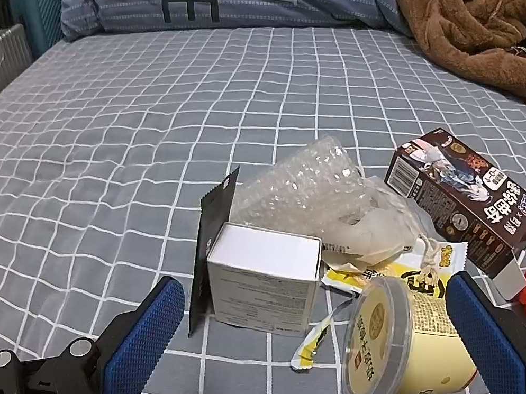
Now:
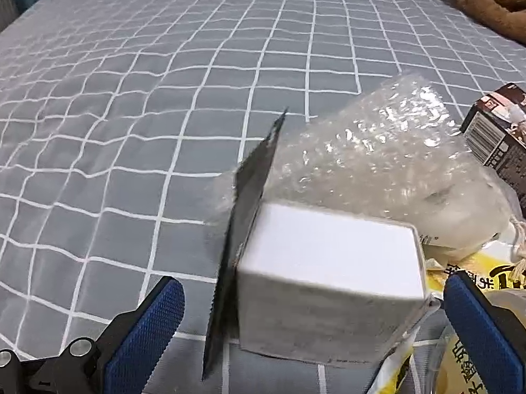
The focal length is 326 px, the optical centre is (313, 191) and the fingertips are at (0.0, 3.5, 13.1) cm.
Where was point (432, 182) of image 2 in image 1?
[345, 210]
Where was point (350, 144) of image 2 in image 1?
[284, 185]
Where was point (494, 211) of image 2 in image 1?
[401, 230]
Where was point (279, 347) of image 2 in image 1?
[238, 317]
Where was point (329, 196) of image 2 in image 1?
[272, 220]
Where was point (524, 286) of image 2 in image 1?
[428, 285]
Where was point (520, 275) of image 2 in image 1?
[425, 277]
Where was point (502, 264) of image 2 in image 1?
[412, 270]
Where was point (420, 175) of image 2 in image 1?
[333, 205]
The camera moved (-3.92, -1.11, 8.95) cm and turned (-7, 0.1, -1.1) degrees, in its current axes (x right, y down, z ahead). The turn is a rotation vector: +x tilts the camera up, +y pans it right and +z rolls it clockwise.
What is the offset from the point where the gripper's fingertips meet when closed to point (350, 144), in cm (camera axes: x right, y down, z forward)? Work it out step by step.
Match in image 1: (284, 185)
Lens distortion: small
Corrected for the turn = (284, 185) rotated by (7, -0.1, 1.1) degrees = (284, 144)
Parallax in x = 284 - 350 = -66 px
Pixels from centre = 284 - 313 = -29 px
Depth = (focal length * move right - pixels from centre * move ahead) / parallax = (326 * (-3.92) - (-29) * 8.95) / (-66) = (-1277.92 - (-259.55)) / (-66) = -1018.37 / (-66) = 15.4 cm
Right of the camera = (x - centre x) * depth / focal length = (350 - 313) * 15.4 / 326 = 1.7 cm
Down from the camera = (y - centre y) * depth / focal length = (144 - 191) * 15.4 / 326 = -2.2 cm
Offset = (right, down, depth) - fingertips = (1.7, -2.2, 15.4) - (0.0, 3.5, 13.1) = (1.7, -5.7, 2.3) cm
Between the fingers? no
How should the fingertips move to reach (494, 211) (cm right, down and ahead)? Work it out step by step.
Match in image 1: (401, 230)
Lens distortion: too large to triangulate
Depth by eye: about 18.3 cm
Right of the camera: about 11.5 cm
Down from the camera: about 1.2 cm
Offset = (right, down, depth) - fingertips = (11.5, 1.2, 18.3) - (0.0, 3.5, 13.1) = (11.5, -2.3, 5.2) cm
Between the fingers? no
